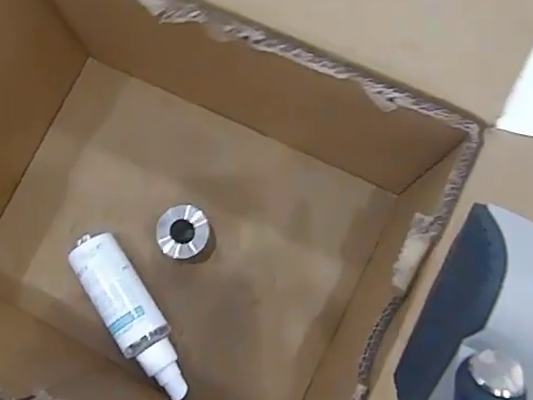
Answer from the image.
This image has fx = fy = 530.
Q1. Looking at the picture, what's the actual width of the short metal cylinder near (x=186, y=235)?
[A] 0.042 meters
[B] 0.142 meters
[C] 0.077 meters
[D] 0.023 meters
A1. A

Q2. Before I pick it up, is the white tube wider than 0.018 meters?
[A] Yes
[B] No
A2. A

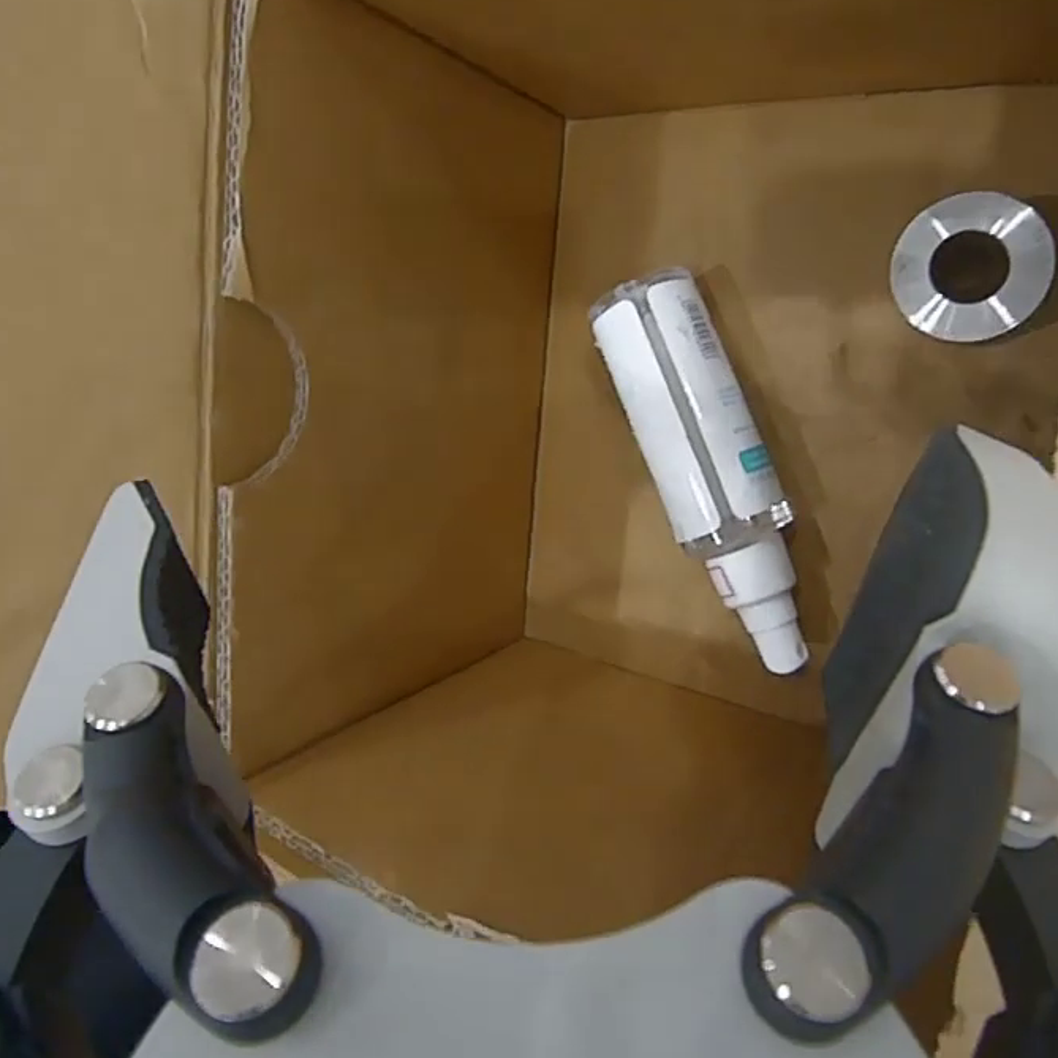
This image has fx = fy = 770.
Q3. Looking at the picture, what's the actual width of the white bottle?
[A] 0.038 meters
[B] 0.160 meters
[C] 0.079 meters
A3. A

